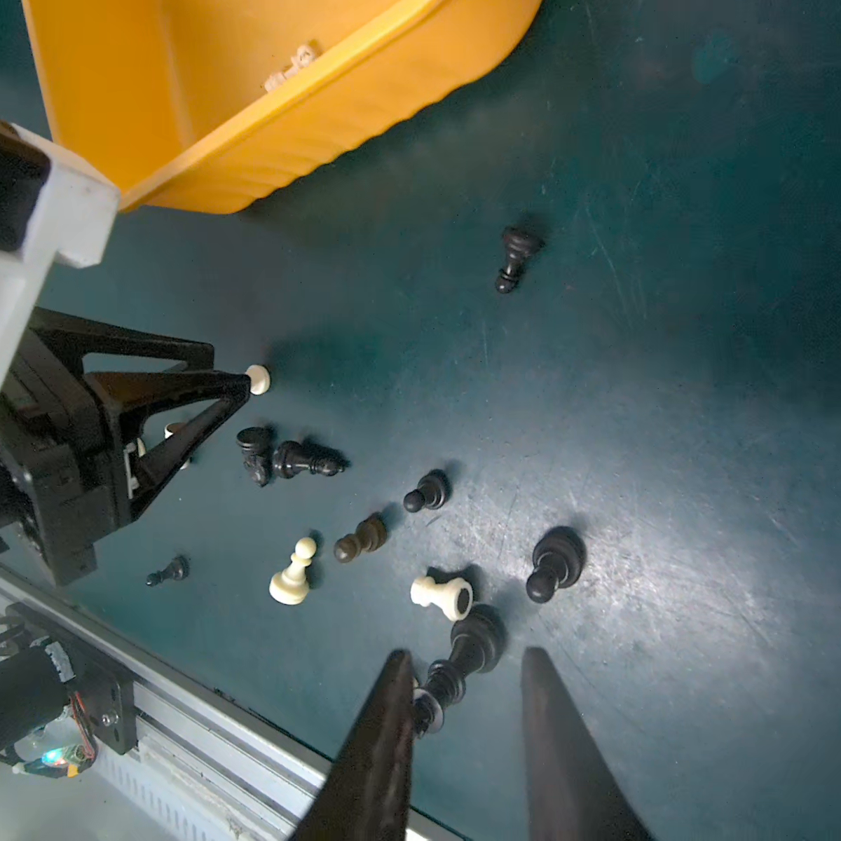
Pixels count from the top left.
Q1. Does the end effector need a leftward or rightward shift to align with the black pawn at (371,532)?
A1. Left.

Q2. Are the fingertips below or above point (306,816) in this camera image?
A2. Above.

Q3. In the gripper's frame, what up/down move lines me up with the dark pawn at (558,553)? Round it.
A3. Down 5 cm.

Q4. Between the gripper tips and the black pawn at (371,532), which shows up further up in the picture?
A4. The black pawn at (371,532).

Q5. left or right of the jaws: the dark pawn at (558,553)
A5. Right.

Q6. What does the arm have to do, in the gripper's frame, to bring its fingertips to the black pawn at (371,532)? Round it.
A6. Left 4 cm, down 7 cm, forward 13 cm.

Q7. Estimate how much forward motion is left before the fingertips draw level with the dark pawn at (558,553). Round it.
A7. 9 cm.

